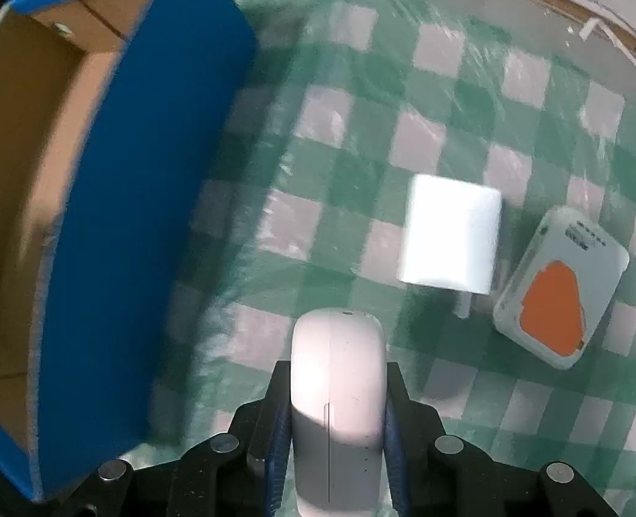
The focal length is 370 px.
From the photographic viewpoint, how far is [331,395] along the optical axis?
0.317 ft

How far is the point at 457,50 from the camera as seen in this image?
20.7 cm

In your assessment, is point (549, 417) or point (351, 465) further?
point (549, 417)

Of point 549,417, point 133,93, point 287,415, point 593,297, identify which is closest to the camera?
point 287,415

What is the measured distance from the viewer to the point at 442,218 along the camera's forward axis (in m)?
0.191

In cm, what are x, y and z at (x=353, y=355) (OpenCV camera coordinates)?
(1.0, 2.7, 10.2)

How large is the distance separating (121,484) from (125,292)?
0.488 feet

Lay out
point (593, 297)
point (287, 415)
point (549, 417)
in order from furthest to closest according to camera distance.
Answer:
point (549, 417) > point (593, 297) > point (287, 415)

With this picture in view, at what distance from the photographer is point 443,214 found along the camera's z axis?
0.626ft

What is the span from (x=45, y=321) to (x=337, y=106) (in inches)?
7.73

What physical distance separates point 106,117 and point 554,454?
1.100 feet

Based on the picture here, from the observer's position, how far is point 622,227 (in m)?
0.196

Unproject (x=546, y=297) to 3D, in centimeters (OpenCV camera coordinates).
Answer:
(13.0, 2.1, 18.4)

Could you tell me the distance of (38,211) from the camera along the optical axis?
0.275m

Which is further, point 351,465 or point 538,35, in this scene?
point 538,35

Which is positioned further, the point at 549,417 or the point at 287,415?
the point at 549,417

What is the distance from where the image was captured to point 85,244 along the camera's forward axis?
0.487 feet

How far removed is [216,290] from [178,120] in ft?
0.342

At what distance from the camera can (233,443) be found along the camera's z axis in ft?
0.243

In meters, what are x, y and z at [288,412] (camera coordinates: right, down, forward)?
(-0.009, 0.042, 0.097)

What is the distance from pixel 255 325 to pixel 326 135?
12.1 centimetres

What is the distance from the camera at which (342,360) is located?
0.100 m

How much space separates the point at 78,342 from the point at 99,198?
71 mm
